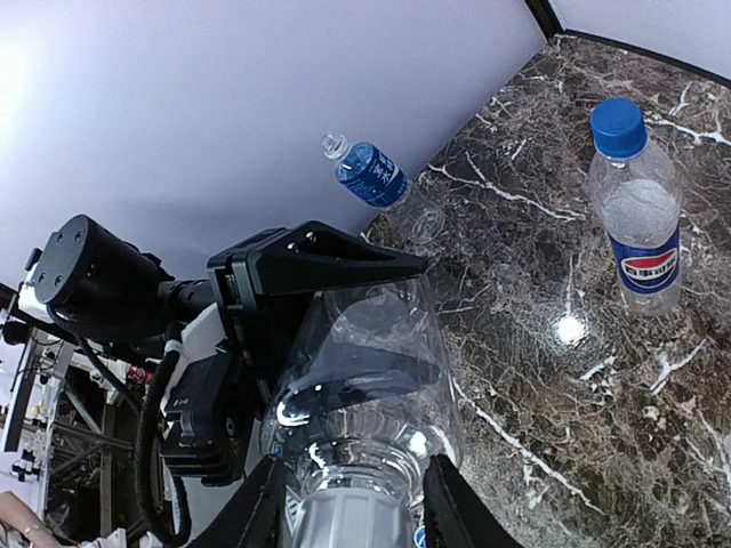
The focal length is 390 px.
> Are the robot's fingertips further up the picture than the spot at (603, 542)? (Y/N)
Y
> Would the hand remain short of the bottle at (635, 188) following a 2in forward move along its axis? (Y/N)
Y
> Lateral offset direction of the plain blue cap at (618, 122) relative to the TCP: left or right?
right
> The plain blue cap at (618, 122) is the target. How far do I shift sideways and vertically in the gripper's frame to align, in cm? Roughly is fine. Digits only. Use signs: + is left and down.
-13, -9
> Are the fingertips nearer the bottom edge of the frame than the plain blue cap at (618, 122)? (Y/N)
Y
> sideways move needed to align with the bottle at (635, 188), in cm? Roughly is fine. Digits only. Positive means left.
-16
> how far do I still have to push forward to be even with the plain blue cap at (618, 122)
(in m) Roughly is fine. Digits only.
0.11
